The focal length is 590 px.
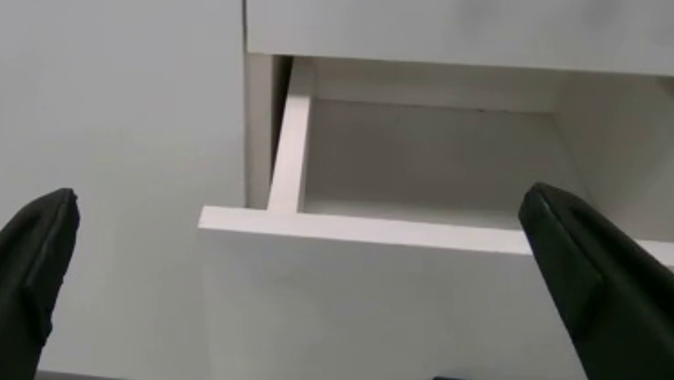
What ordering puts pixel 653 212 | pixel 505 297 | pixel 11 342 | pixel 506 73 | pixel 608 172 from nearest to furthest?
pixel 11 342 < pixel 505 297 < pixel 653 212 < pixel 608 172 < pixel 506 73

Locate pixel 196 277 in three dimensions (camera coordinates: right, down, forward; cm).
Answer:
(-13.3, 8.3, 53.7)

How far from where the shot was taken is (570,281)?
11.4cm

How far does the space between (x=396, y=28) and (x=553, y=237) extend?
309mm

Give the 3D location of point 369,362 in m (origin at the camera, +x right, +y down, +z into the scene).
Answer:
(0.018, 0.098, 0.329)

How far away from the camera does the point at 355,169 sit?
60.4 cm

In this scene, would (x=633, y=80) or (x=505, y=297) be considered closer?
(x=505, y=297)

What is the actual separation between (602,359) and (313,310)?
0.693ft

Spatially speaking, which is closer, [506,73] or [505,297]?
[505,297]

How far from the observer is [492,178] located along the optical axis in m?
0.616

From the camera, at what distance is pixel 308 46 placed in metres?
0.414

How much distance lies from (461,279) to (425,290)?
18 mm

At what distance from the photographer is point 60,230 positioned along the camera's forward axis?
11.0 centimetres

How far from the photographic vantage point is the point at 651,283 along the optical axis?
4.00 inches

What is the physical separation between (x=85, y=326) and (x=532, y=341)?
0.456m

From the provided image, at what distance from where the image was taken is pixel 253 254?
0.284m

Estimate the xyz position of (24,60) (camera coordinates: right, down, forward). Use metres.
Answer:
(-0.230, -0.096, 0.416)

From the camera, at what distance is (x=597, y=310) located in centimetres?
10.8

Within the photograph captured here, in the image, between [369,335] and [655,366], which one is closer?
[655,366]

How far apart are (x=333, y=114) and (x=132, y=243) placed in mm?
275

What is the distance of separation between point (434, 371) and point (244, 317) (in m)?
0.112

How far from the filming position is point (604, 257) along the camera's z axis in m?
0.109

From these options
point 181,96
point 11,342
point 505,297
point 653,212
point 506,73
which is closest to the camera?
point 11,342
